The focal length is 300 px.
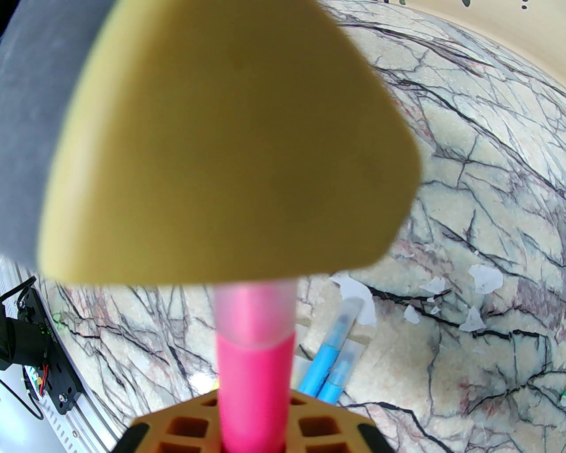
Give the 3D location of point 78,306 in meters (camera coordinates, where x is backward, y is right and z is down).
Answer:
(-0.308, -0.216, 0.095)

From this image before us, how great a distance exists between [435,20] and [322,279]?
0.43 metres

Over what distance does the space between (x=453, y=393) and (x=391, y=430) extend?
55 mm

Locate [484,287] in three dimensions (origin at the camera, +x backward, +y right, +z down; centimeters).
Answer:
(-17.7, 18.3, 4.7)

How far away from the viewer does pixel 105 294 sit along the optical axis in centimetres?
29.8

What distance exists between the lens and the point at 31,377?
0.29 meters

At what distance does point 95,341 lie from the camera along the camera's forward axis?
11.05 inches

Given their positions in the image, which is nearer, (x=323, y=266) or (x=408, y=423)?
(x=323, y=266)

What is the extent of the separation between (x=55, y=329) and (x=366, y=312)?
1.230 feet

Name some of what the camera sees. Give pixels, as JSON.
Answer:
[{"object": "translucent whitish plastic cap", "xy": [254, 309]}]

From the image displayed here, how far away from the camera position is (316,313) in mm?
221

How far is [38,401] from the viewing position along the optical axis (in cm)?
27.9

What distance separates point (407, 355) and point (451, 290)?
6.1 cm

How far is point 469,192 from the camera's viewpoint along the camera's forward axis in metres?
0.21

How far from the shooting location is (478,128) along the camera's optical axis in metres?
0.22

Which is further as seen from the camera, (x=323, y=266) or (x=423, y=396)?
(x=423, y=396)

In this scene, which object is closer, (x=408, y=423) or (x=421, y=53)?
(x=408, y=423)

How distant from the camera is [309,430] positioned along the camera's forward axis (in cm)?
6.8
